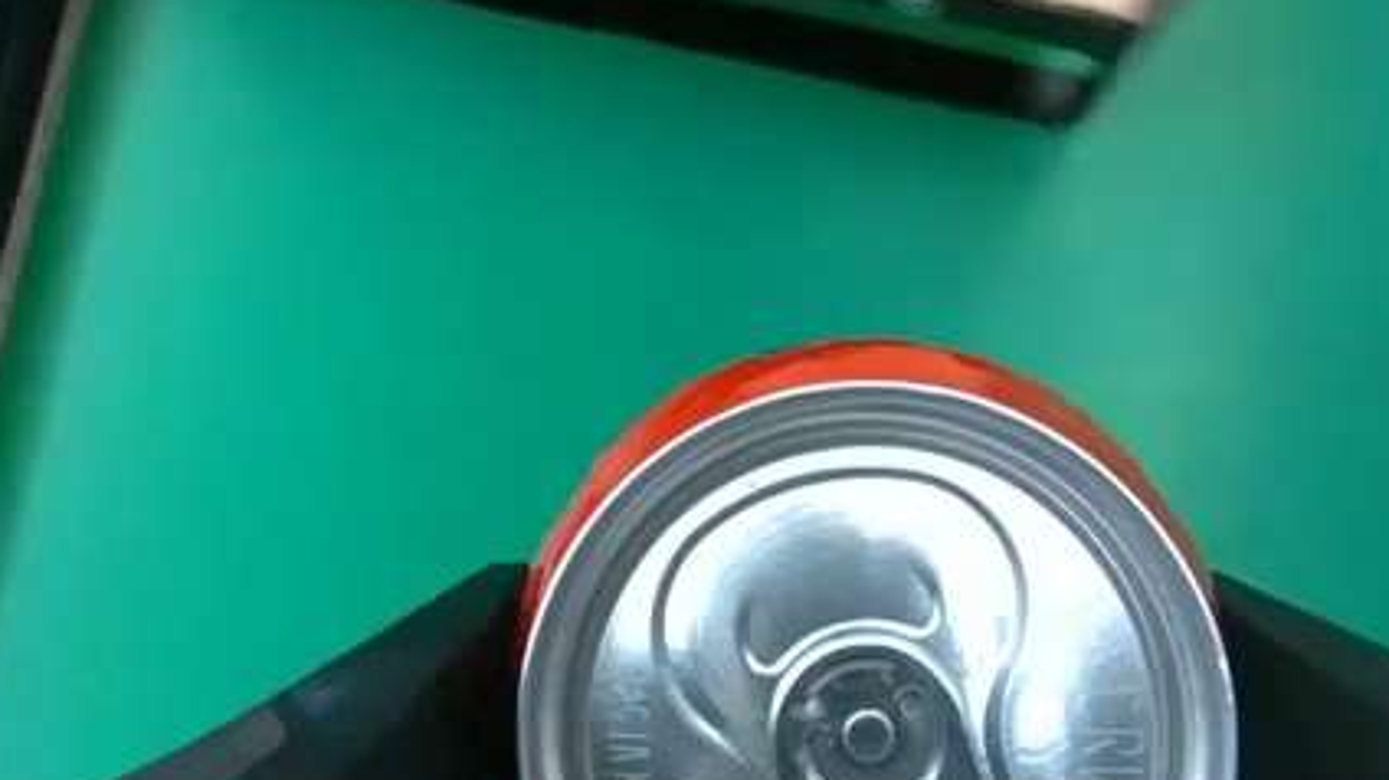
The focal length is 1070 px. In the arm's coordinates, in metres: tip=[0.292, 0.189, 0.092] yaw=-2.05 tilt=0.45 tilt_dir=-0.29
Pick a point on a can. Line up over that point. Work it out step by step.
Can: at (876, 729)
Spot straight below the gripper: (857, 613)
Gap right in the picture ≈ 0.001 m
Gap up in the picture ≈ -0.006 m
Picture right, in the arm's axes = (cos(yaw), sin(yaw)) = (cos(-2.05), sin(-2.05)) = (-0.461, -0.887)
Picture up, in the arm's axes = (-sin(yaw), cos(yaw)) = (0.887, -0.461)
Move = gap right × picture right + gap up × picture up = 0.001 × (-0.461, -0.887) + (-0.006) × (0.887, -0.461) = (-0.006, 0.002) m
Goal = tip + move = (0.292, 0.189) + (-0.006, 0.002) = (0.286, 0.191) m
Length of the move = √((-0.006)² + 0.002²) = 0.006 m
Lined up to begin with (within 0.02 m)? 0.006 < 0.02, so yes
